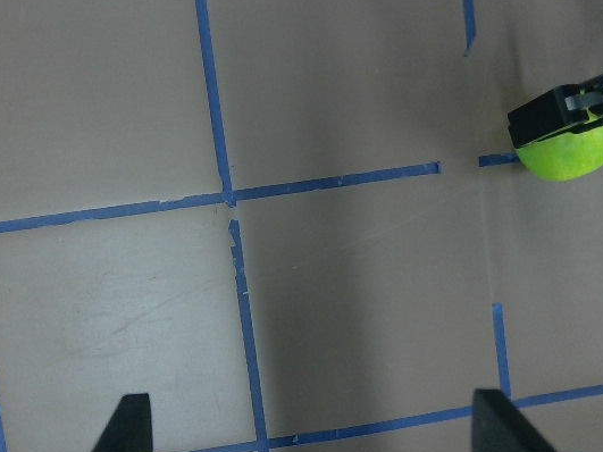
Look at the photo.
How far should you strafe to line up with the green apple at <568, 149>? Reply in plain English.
To be in line with the green apple at <568, 149>, the fingertips should slide 23.0 cm to the right.

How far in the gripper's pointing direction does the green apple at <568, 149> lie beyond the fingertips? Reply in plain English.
Looking down the gripper's axis, the fingertips are behind the green apple at <568, 149> by 28.0 cm.

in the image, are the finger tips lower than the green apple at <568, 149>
Yes.

